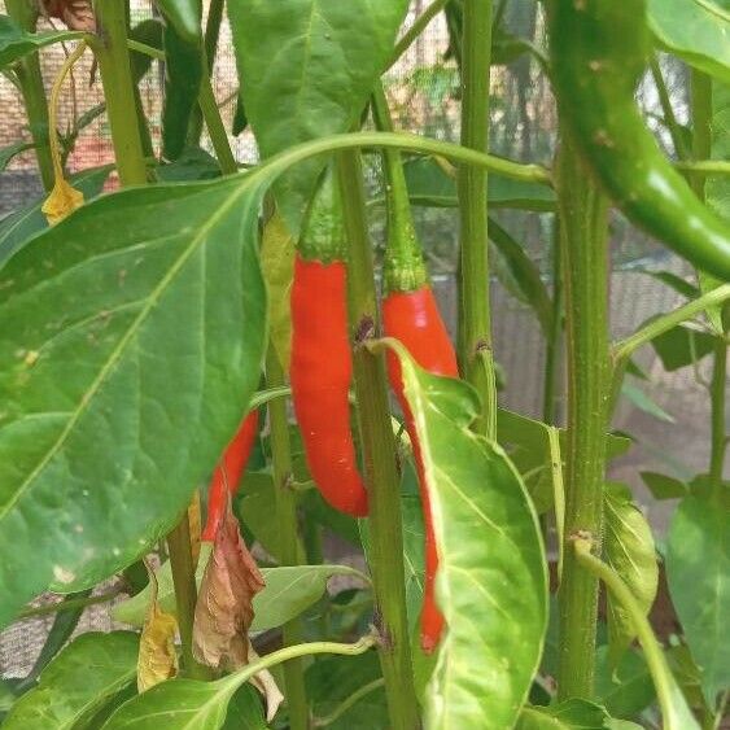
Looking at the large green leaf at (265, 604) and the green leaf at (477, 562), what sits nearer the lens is the green leaf.
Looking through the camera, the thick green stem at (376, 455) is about 16.1 inches away.
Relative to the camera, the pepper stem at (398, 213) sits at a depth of 15.4 inches.
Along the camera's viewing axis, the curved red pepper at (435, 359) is 15.7 inches out.
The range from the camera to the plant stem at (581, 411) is 14.7 inches.
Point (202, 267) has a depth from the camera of 13.7 inches.
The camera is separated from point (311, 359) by 15.4 inches.
